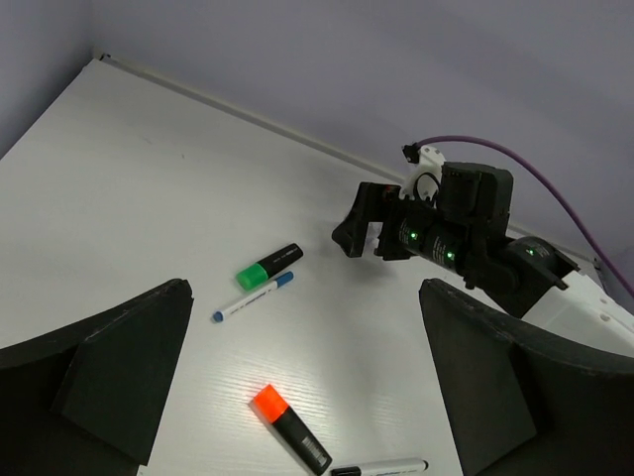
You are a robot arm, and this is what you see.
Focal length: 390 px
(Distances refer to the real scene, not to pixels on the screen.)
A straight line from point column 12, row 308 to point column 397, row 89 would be 0.602 m long.
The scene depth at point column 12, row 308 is 0.367 m.
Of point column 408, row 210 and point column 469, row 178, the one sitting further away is point column 408, row 210.
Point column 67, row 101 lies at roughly 0.535 m from the camera.
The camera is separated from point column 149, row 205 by 0.494 m.
